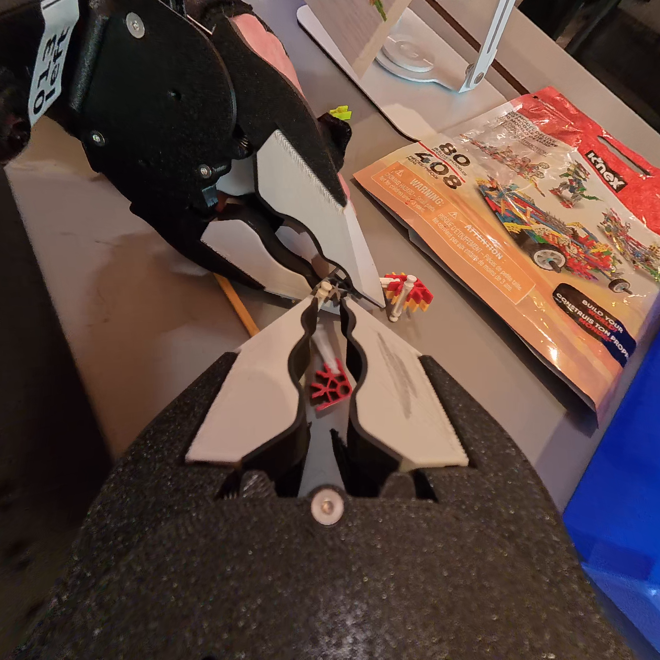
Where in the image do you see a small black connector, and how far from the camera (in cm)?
[336,285], 15.8 cm

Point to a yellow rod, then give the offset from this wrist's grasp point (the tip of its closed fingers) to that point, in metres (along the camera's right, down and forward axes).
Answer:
[235,303], offset (-0.057, -0.001, 0.013)

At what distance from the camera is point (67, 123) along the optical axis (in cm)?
11.1

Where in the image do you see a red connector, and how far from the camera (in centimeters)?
(330, 387), 16.2 centimeters

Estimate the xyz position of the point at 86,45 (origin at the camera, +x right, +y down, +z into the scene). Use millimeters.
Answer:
(-83, -97, 95)

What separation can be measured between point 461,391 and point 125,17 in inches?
6.32

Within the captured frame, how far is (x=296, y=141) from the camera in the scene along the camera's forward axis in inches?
4.39

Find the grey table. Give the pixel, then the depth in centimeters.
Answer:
(118, 285), 16.1 centimeters

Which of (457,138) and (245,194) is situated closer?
(245,194)

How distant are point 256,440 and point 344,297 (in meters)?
0.093

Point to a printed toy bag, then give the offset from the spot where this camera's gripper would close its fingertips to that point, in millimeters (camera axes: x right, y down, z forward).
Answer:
(518, 221), offset (162, -79, 87)

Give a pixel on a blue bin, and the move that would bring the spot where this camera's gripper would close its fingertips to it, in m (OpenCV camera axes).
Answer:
(621,482), offset (0.156, 0.096, -0.004)

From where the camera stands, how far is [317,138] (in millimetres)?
110

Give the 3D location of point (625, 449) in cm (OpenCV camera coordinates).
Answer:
(17.4, 7.1, 16.3)

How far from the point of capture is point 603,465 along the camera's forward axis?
0.165m

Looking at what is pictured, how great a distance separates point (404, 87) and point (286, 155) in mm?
267

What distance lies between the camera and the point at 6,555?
0.099 meters

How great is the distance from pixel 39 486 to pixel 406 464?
0.468 feet

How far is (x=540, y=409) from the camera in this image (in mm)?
185

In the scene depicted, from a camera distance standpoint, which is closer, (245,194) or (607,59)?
(245,194)

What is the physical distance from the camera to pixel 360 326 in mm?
111

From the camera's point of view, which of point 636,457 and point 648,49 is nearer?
point 636,457

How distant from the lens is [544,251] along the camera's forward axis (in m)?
0.229
